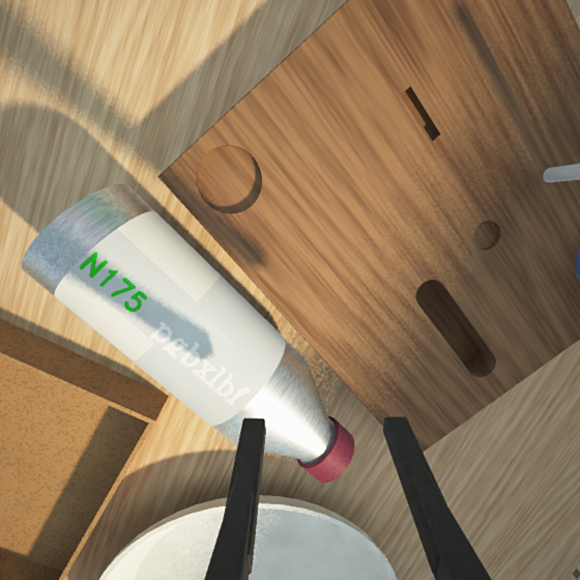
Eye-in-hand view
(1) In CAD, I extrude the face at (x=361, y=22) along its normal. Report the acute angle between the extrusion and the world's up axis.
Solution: 0°
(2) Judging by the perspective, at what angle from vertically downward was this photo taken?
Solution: 15°
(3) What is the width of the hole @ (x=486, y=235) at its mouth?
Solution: 14mm
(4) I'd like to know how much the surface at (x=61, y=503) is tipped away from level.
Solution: 0°
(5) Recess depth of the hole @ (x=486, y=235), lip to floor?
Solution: 3mm
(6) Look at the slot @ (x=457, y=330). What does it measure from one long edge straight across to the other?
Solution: 15mm
